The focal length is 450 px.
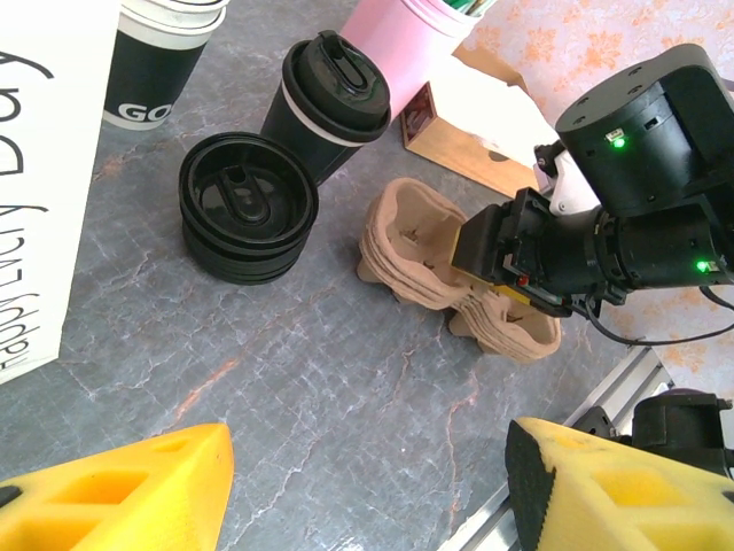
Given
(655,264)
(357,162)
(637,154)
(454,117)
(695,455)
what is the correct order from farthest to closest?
(454,117) > (357,162) > (695,455) > (655,264) > (637,154)

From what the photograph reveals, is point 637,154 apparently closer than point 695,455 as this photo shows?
Yes

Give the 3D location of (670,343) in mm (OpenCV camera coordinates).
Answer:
(435, 95, 630)

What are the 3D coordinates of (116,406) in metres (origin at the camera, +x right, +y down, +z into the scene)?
(-0.145, 0.077, 0.265)

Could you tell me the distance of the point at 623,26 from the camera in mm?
605

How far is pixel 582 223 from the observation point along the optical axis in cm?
29.3

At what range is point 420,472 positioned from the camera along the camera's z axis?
36.0cm

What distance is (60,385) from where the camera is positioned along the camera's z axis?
25.5cm

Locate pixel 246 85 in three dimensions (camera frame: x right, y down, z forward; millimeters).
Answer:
(-112, -186, 437)

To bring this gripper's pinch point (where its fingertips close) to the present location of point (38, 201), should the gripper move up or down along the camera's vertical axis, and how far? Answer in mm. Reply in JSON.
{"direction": "up", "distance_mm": 56}

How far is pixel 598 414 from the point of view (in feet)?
1.68

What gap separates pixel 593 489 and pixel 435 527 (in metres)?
0.33

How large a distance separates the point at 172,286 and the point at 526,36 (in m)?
0.67

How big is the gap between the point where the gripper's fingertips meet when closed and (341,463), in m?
0.26

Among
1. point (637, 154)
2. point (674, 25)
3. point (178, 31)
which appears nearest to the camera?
point (637, 154)

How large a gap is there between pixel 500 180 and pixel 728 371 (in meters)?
0.41

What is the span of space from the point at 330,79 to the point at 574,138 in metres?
0.17

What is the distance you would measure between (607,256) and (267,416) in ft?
0.80

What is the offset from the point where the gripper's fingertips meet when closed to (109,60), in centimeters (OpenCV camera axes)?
(-5.6, -8.2, 0.4)

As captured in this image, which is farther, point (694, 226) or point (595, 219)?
point (595, 219)

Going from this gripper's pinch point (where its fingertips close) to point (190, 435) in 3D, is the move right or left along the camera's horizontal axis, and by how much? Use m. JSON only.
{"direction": "left", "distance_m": 0.033}

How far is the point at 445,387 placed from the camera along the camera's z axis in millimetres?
413

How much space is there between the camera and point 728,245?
228mm

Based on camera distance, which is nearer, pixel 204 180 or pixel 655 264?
pixel 655 264

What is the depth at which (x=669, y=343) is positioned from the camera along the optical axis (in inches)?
24.80

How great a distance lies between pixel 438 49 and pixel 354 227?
18.9 cm

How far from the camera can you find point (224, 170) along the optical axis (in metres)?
0.30
